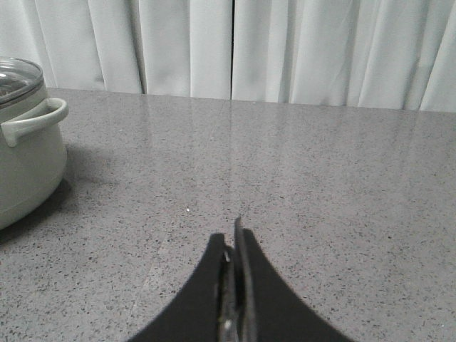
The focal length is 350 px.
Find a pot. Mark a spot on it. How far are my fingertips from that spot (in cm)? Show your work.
Where the fingertips would meet: pixel (234, 259), depth ≈ 11.7 cm
Pot: pixel (22, 171), depth ≈ 35.5 cm
Ahead = object depth − fingertip depth = 35.5 − 11.7 = 23.8 cm
Right of the fingertips ≈ -20.7 cm
Down from the fingertips ≈ -2.3 cm
Distance = √(ahead² + right² + down²) = √(23.8² + (-20.7)² + (-2.3)²) = 31.6 cm
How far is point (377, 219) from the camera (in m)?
0.405
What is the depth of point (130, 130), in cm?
61.3
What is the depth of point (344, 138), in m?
0.597
